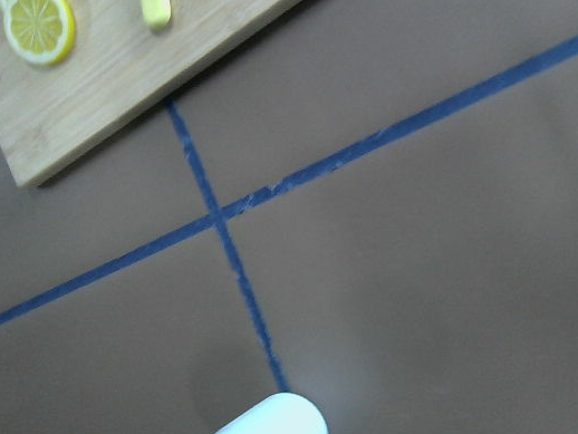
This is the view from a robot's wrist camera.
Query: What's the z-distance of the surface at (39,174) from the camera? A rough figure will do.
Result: It's roughly 42 centimetres from the lens.
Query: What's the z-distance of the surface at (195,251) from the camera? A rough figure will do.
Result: It's roughly 39 centimetres from the lens.
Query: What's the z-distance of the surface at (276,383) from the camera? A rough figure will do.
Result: It's roughly 38 centimetres from the lens.
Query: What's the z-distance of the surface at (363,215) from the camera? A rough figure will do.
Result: It's roughly 34 centimetres from the lens.
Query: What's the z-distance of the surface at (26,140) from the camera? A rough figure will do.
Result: It's roughly 42 centimetres from the lens.
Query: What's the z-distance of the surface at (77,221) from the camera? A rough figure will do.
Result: It's roughly 43 centimetres from the lens.
